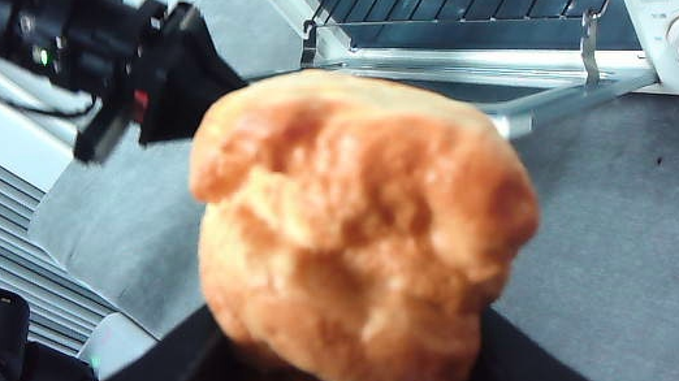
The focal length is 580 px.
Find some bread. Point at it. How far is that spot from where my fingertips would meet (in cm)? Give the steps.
Where the fingertips would meet: pixel (345, 289), depth ≈ 12.3 cm
Bread: pixel (357, 228), depth ≈ 7.6 cm
Forward = object depth − fingertip depth = 7.6 − 12.3 = -4.7 cm
Right of the fingertips ≈ 0.1 cm
Down from the fingertips ≈ -1.9 cm
Straight-line distance = √(forward² + right² + down²) = √((-4.7)² + 0.1² + (-1.9)²) = 5.1 cm
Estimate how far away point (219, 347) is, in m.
0.09
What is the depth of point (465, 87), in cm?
47.8
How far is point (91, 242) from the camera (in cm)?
69.0
